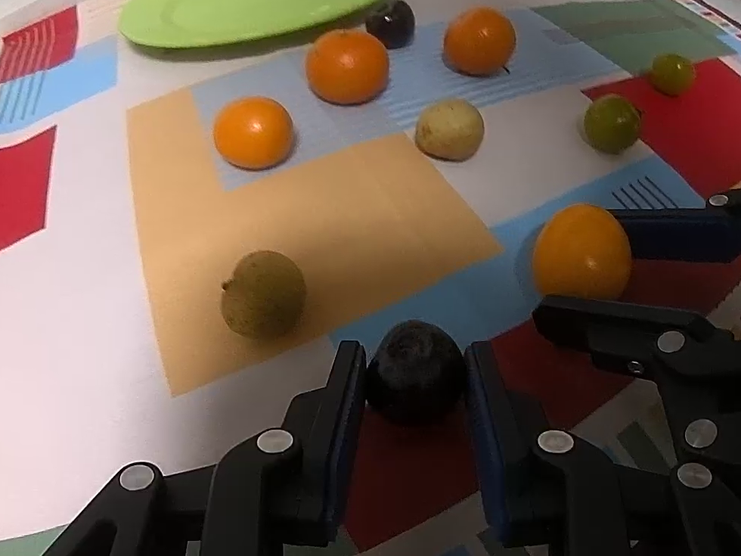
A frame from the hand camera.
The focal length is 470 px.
What gripper opening do I need for the large orange at <345, 63>?
Options: 5.9 centimeters | 8.7 centimeters | 4.0 centimeters | 2.8 centimeters
4.0 centimeters
closest to cam between the large orange at <345, 63> and the small orange at <253, 131>?
Options: the large orange | the small orange
the small orange
